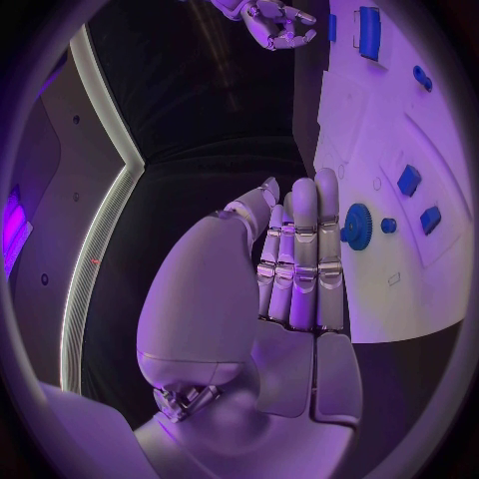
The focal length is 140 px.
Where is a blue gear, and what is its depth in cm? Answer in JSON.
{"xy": [358, 225], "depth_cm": 15.7}
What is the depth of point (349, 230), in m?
0.178
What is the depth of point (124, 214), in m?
1.073
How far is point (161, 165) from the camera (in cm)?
113.3
